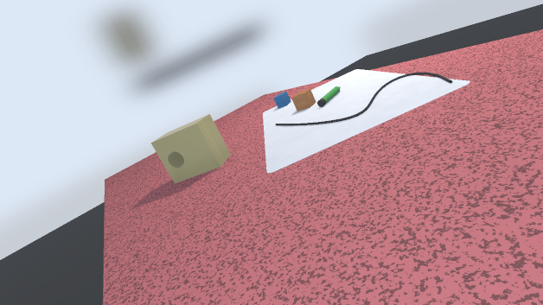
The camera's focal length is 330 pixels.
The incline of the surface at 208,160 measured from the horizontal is 90°.
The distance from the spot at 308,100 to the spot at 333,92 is 2.7 in.
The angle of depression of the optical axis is 15°.
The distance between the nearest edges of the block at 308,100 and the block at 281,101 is 5.5 in.
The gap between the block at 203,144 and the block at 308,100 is 9.0 in.
